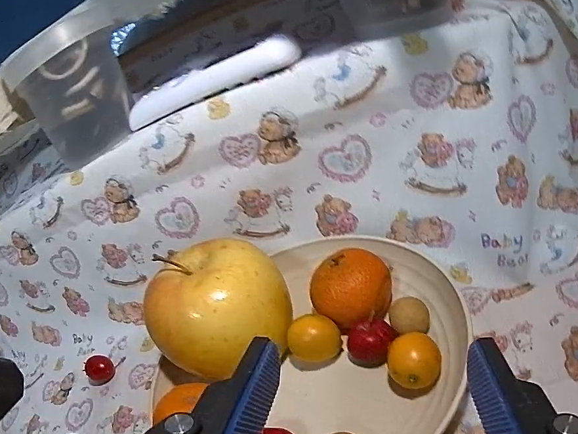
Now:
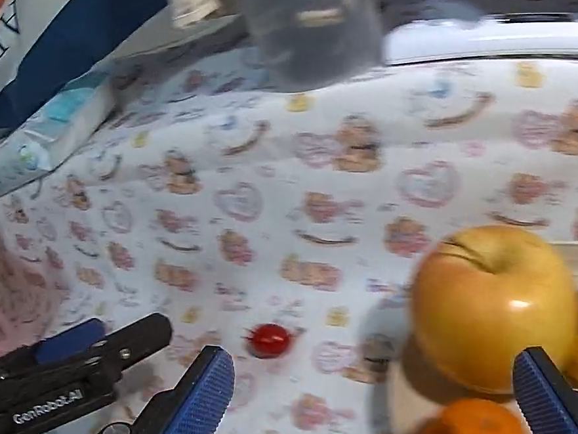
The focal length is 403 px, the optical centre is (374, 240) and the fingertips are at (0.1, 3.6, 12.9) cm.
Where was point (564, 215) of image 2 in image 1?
[300, 217]
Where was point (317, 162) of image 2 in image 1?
[100, 220]
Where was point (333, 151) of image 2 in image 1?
[107, 209]
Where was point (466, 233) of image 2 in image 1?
[184, 250]
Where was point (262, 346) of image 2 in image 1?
[92, 375]
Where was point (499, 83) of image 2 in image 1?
[197, 122]
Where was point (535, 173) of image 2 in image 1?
[255, 187]
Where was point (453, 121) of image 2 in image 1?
[174, 164]
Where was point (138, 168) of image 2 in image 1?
out of view
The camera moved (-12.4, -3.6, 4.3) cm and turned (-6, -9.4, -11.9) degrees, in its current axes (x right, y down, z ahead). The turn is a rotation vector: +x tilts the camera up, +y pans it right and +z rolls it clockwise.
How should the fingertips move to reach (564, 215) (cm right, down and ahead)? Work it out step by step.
Same point in image 1: (300, 217)
Lens distortion: too large to triangulate
Depth by eye ≈ 24.8 cm
Right of the camera ≈ 12.7 cm
Down from the camera ≈ -1.7 cm
From the fingertips = (right, down, depth) - fingertips = (12.7, -1.7, 24.8) - (0.1, 3.6, 12.9) = (12.6, -5.3, 11.9) cm
Is that point where the fingertips would close? no
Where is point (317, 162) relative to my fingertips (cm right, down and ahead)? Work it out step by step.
Same point in image 1: (100, 220)
Lens distortion: too large to triangulate
Depth by eye ≈ 24.6 cm
Right of the camera = (x - centre x) · depth / focal length = (317 - 374) · 24.6 / 403 = -3.5 cm
Down from the camera = (y - centre y) · depth / focal length = (162 - 240) · 24.6 / 403 = -4.8 cm
From the fingertips = (right, down, depth) - fingertips = (-3.5, -4.8, 24.6) - (0.1, 3.6, 12.9) = (-3.6, -8.4, 11.7) cm
Is that point where the fingertips would close? no
